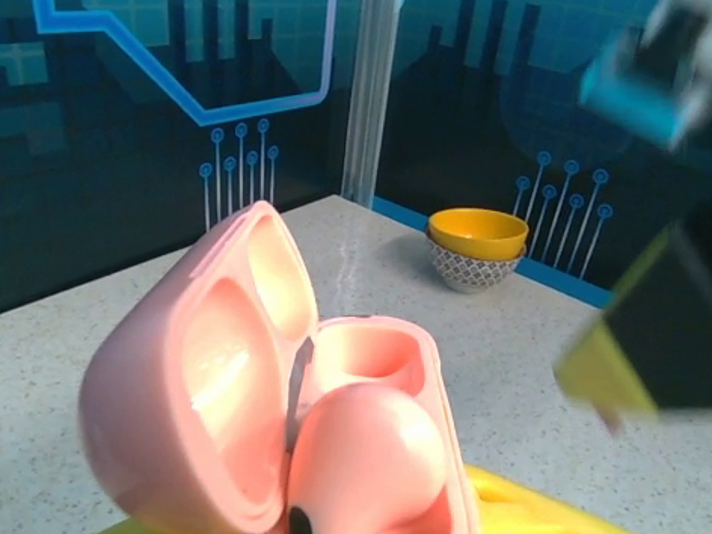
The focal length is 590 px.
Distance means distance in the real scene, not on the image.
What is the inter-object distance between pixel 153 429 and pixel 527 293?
690 millimetres

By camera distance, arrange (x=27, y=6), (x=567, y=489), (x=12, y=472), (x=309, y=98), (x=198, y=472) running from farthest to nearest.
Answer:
1. (x=309, y=98)
2. (x=27, y=6)
3. (x=567, y=489)
4. (x=12, y=472)
5. (x=198, y=472)

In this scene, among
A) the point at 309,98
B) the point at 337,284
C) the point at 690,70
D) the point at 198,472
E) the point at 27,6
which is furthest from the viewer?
the point at 309,98

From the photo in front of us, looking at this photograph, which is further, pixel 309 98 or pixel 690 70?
pixel 309 98

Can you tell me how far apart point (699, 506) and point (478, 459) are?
6.71 inches

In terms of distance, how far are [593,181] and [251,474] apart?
0.736 meters

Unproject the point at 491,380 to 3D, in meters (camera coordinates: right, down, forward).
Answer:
(0.127, 0.107, 0.548)

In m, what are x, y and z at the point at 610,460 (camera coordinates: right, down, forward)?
(0.208, 0.159, 0.473)

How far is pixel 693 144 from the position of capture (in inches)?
25.02

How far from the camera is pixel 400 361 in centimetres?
9.5

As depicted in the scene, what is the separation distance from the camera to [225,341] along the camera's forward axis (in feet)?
0.200

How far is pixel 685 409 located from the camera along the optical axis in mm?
177

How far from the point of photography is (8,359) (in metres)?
0.503

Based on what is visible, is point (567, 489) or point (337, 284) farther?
point (337, 284)

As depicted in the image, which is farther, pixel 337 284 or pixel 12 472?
pixel 337 284

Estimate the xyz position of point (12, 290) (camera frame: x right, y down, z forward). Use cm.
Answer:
(-33.2, 2.3, 56.5)

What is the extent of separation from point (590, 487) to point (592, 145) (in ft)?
1.379

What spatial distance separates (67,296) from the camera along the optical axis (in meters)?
0.593

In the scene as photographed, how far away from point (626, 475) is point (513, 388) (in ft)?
0.394

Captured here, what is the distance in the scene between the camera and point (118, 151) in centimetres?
60.3

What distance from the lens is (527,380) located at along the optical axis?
0.554 meters

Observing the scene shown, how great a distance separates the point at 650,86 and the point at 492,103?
1.995 ft

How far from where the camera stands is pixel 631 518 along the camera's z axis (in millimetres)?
424
